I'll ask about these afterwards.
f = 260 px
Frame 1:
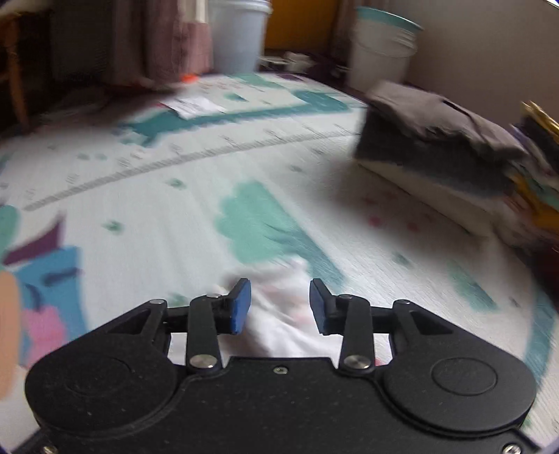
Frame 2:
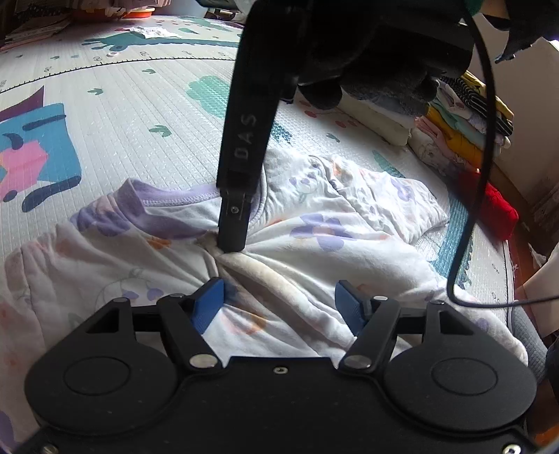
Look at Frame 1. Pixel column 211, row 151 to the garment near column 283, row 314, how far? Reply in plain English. Around 352 mm, point to point.
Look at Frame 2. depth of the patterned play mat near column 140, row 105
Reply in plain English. Looks like 266 mm.
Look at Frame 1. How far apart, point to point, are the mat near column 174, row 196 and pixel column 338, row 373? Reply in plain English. That's roughly 358 mm.
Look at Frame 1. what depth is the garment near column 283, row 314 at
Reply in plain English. Maybe 227 mm.
